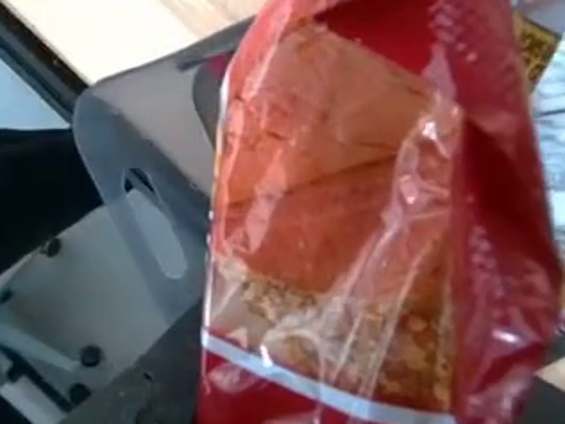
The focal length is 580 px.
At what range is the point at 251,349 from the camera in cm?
5.7

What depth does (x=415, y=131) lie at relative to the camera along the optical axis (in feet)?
0.181

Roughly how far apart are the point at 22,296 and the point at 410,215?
67.56 inches

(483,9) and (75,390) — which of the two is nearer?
(483,9)

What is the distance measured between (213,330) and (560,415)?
3.7cm

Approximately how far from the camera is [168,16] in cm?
29.0

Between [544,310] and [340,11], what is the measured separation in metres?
0.035

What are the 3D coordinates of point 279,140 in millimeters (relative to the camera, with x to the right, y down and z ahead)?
(0, -7, 58)

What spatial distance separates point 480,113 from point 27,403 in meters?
1.949

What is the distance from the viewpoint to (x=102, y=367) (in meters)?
1.568

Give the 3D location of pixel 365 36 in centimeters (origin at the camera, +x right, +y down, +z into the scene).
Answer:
(0.8, -1.7, 5.8)

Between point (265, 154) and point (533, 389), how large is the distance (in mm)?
41

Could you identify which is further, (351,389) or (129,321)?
(129,321)

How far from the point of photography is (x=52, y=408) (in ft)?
5.569

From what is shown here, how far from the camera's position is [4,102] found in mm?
1454

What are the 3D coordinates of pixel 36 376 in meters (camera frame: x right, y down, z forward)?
(-0.739, 0.494, 1.678)

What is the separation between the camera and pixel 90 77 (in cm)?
32.5

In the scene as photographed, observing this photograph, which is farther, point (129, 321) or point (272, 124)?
point (129, 321)

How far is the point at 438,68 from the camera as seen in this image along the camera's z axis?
0.056m

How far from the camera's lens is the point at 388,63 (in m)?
0.057
